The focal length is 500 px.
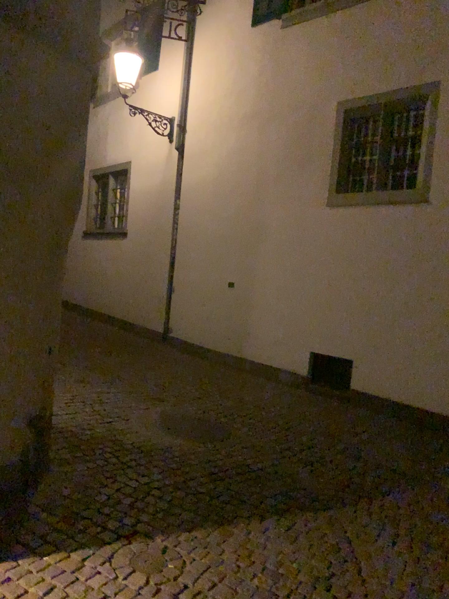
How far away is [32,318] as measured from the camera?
10.3 feet

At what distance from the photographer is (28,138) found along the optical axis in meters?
2.97

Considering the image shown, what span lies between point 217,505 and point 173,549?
2.00 ft

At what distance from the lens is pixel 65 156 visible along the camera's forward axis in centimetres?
323

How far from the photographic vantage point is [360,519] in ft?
10.9

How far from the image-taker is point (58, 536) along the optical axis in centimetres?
271

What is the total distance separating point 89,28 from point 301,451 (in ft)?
12.2

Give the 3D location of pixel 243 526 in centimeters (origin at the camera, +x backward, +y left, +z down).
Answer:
(-305, -12, 143)

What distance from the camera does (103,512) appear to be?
3.00 m

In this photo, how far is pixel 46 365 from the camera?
10.7 feet

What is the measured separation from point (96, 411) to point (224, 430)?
1.23m

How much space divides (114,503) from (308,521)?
1246 millimetres

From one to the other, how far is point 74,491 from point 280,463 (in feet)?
5.57

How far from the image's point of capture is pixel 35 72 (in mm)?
2961

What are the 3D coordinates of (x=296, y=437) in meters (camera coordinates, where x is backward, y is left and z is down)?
(-4.77, -0.70, 1.39)

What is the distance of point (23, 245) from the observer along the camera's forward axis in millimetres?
3043

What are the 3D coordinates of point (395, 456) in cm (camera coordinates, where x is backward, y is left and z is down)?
(-444, -153, 146)
